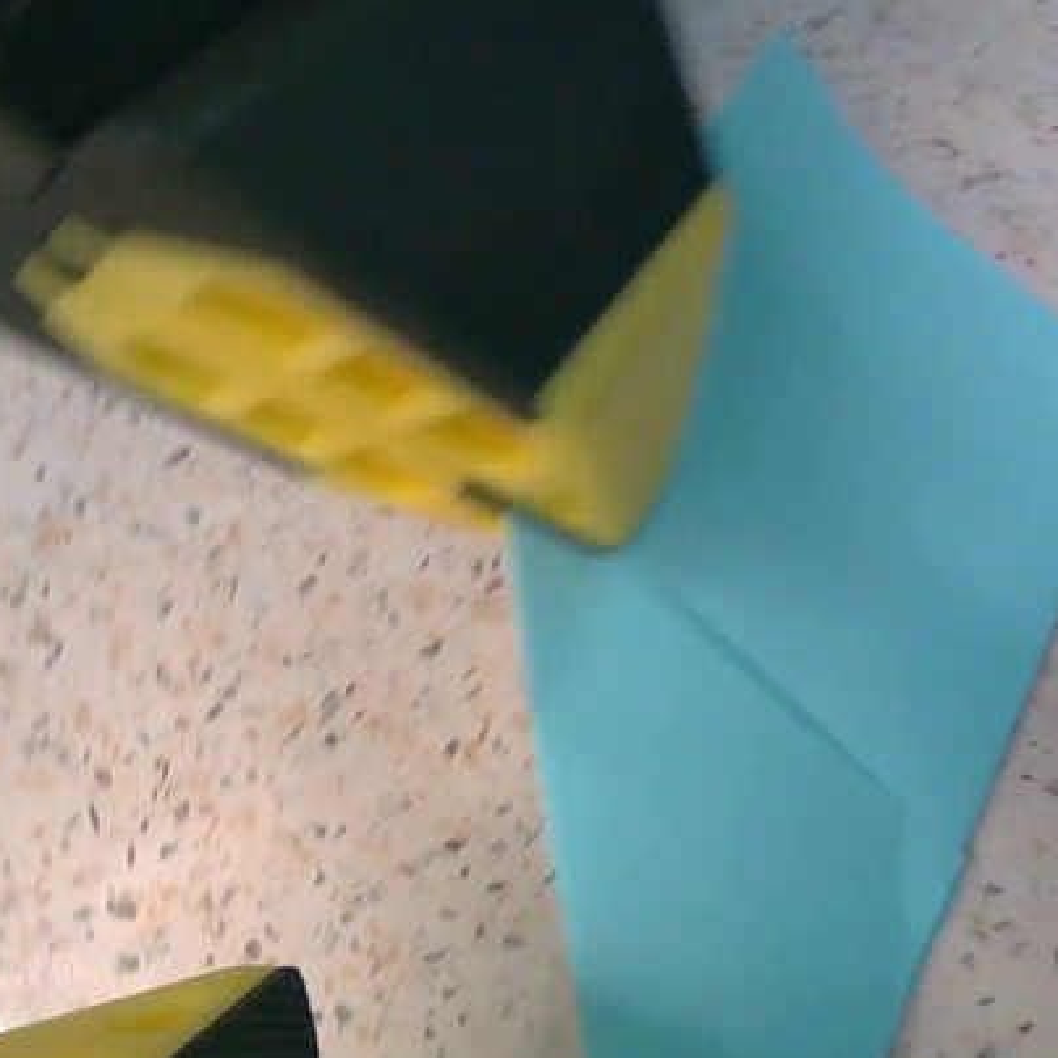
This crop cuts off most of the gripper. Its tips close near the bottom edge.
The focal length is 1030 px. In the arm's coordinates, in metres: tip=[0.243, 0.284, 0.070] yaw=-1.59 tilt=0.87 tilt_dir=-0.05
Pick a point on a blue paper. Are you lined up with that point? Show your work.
Blue paper: at (781, 687)
Going straight down, the gripper lands at: (683, 1045)
Offset right in the picture ≈ 0.015 m
Offset up in the picture ≈ 0.053 m
Picture right, in the arm's axes = (cos(yaw), sin(yaw)) = (cos(-1.59), sin(-1.59)) = (-0.019, -1.000)
Picture up, in the arm's axes = (-sin(yaw), cos(yaw)) = (1.000, -0.019)
Move = offset right · picture right + offset up · picture up = 0.015 · (-0.019, -1.000) + 0.053 · (1.000, -0.019) = (0.053, -0.016) m
New position = tip + move = (0.243, 0.284) + (0.053, -0.016) = (0.296, 0.268) m
Length of the move = √(0.053² + (-0.016)²) = 0.055 m
Lined up (within 0.02 m)? 0.055 ≥ 0.02, so no
